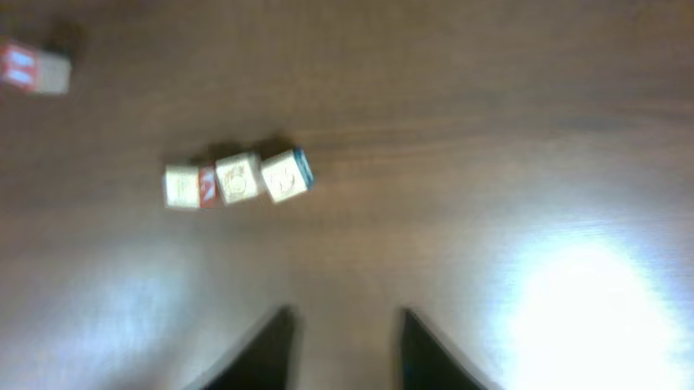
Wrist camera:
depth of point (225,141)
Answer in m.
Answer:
about 0.300 meters
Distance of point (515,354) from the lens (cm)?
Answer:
about 30.8 centimeters
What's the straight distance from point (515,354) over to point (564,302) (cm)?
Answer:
about 6.3 centimeters
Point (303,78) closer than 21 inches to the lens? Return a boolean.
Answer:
true
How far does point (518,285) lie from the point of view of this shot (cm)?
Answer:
about 29.2 centimeters
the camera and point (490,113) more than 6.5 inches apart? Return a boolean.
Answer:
true
